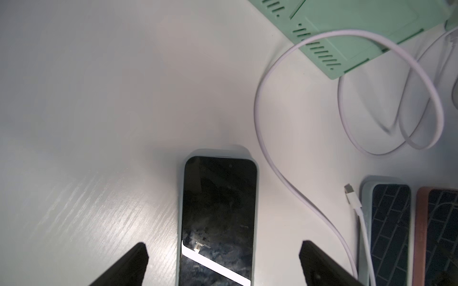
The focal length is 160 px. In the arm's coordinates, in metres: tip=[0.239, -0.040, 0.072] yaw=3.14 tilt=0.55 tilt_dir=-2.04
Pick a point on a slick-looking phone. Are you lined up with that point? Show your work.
Slick-looking phone: pixel (220, 198)
Spot straight below the gripper: (208, 213)
Gap right in the picture ≈ 0.010 m
Gap up in the picture ≈ 0.012 m
Picture right, in the arm's axes = (cos(yaw), sin(yaw)) = (cos(3.14), sin(3.14)) = (-1.000, 0.002)
Picture up, in the arm's axes = (-sin(yaw), cos(yaw)) = (-0.002, -1.000)
Move = gap right × picture right + gap up × picture up = 0.010 × (-1.000, 0.002) + 0.012 × (-0.002, -1.000) = (-0.010, -0.012) m
New position = tip + move = (0.239, -0.040) + (-0.010, -0.012) = (0.229, -0.052) m
Distance to move = √((-0.010)² + (-0.012)²) = 0.016 m
Lined up (within 0.02 m)? 0.016 < 0.02, so yes
